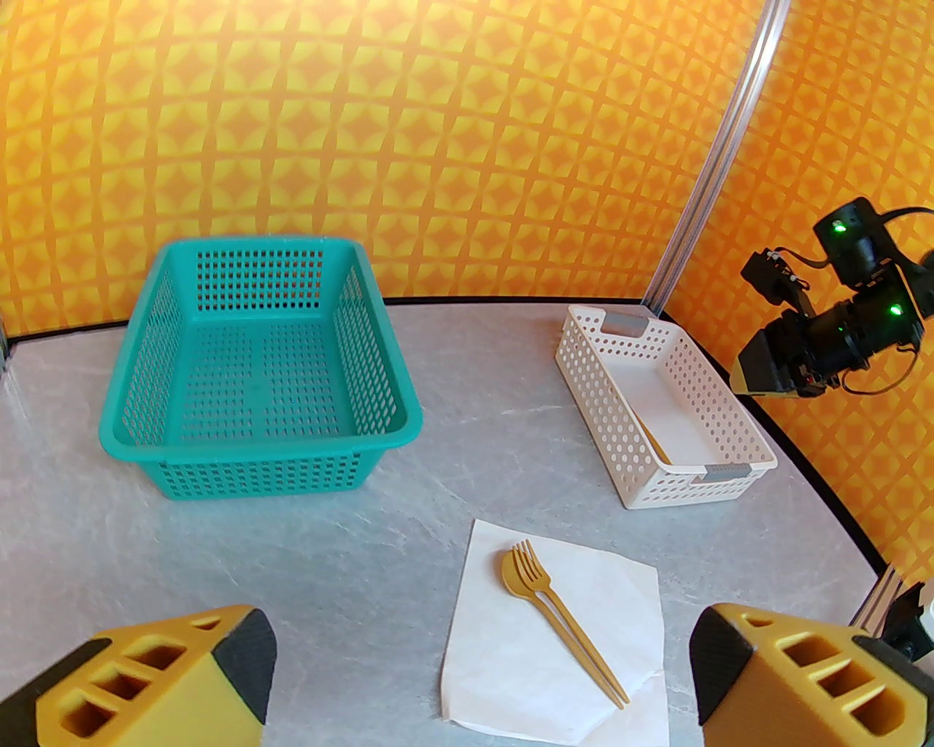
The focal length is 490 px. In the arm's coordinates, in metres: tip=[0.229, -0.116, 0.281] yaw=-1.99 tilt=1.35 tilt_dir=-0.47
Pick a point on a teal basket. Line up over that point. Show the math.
Teal basket: at (255, 451)
Where the gripper would land: below the image
Gap right in the image: about -0.095 m
Gap up in the image: about 0.178 m
Image right, in the arm's axes = (cos(yaw), sin(yaw)) = (cos(-1.99), sin(-1.99)) = (-0.407, -0.913)
Image up, in the arm's axes = (-sin(yaw), cos(yaw)) = (0.913, -0.407)
Move = gap right * image right + gap up * image up = -0.095 * (-0.407, -0.913) + 0.178 * (0.913, -0.407) = (0.201, 0.014) m
Goal = tip + move = (0.229, -0.116) + (0.201, 0.014) = (0.430, -0.102) m
Distance to move = sqrt(0.201^2 + 0.014^2) = 0.201 m
Lined up to begin with (within 0.02 m)? 0.201 >= 0.02, so no
